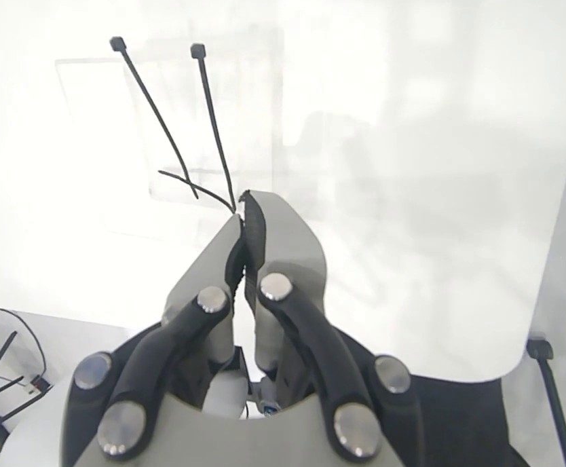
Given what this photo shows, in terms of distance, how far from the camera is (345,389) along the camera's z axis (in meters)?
0.066

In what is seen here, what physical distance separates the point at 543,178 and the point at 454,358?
0.380ft

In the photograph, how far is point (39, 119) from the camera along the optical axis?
19.9cm

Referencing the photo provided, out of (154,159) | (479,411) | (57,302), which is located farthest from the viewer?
(479,411)

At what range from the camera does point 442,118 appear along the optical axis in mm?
138

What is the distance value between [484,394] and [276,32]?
651 millimetres

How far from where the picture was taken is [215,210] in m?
0.197

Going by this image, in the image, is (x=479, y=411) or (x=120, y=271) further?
(x=479, y=411)

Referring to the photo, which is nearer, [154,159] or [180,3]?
[180,3]

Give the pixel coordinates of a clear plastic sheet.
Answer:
[96,100]

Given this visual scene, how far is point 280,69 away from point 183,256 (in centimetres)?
14.8

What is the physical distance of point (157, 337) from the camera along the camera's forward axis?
74 mm

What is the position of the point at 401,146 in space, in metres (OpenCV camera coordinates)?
(0.056, -0.043, 0.148)

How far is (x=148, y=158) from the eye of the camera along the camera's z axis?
0.627 feet

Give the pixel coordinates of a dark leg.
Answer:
[558,412]

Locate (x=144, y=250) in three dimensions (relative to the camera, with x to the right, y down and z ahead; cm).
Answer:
(-11.2, 1.3, 23.5)

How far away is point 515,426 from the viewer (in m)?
1.157

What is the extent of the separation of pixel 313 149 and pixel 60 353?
2.303 metres

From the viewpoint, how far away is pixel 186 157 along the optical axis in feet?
0.599
